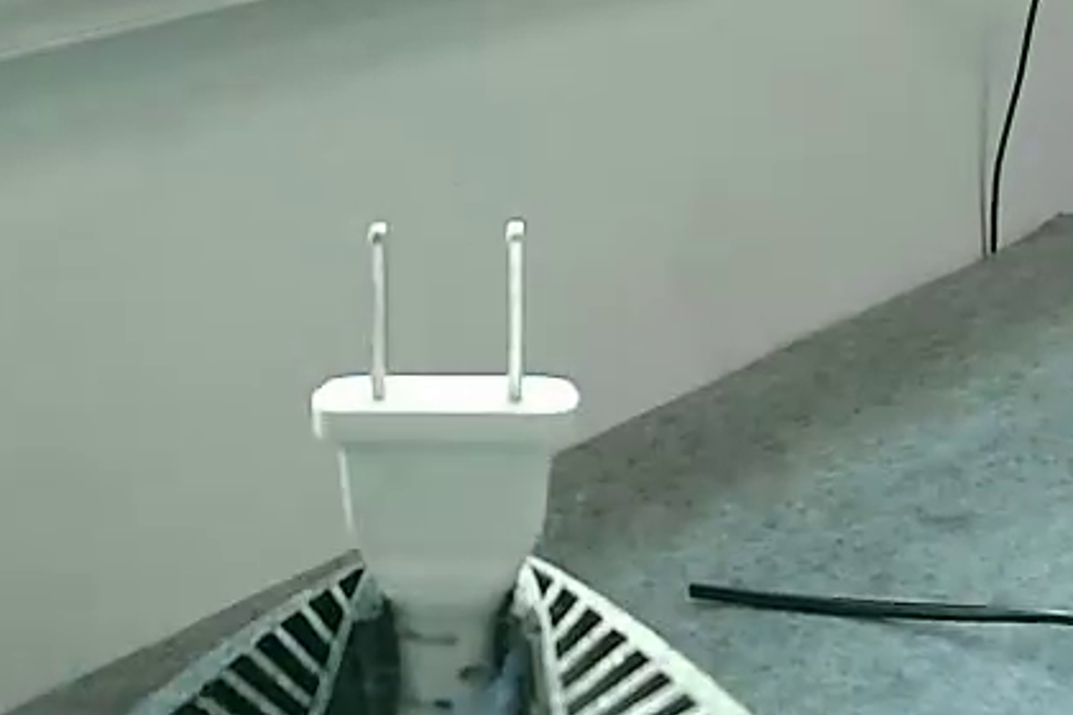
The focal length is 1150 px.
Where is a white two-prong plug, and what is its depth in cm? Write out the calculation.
Position in the image: (445, 455)
Edges: (340, 454), (542, 517)
Size in pixels = √((542 − 340)² + (517 − 454)²) = 212 px
Real size ≈ 2.2 cm
Distance from the camera = focal length × real size / size in pixels = 1150 × 2.2 / 212 = 11.9 cm
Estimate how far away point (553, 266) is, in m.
0.553
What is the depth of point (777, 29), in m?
0.588
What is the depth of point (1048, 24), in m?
0.679
